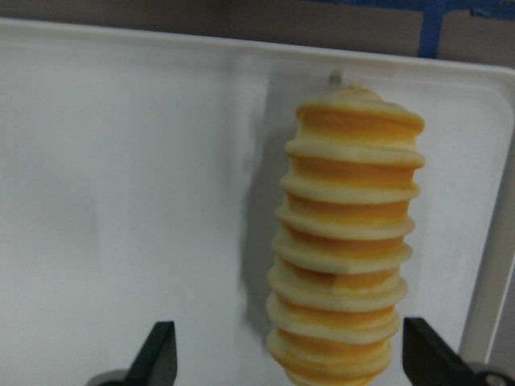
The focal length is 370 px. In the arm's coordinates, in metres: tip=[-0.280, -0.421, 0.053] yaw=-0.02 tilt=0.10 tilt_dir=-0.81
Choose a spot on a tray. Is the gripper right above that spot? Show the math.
Tray: pixel (143, 162)
Spot straight below the gripper: (281, 309)
Gap right in the picture ~ -0.066 m
Gap up in the picture ~ 0.068 m
Picture right, in the arm's axes = (cos(yaw), sin(yaw)) = (cos(-0.02), sin(-0.02)) = (1.000, -0.020)
Picture up, in the arm's axes = (-sin(yaw), cos(yaw)) = (0.020, 1.000)
Move = gap right * picture right + gap up * picture up = -0.066 * (1.000, -0.020) + 0.068 * (0.020, 1.000) = (-0.065, 0.069) m
Target = tip + move = (-0.280, -0.421) + (-0.065, 0.069) = (-0.345, -0.352) m
Length of the move = sqrt((-0.065)**2 + 0.069**2) = 0.095 m
Lined up (within 0.02 m)? 0.095 >= 0.02, so no
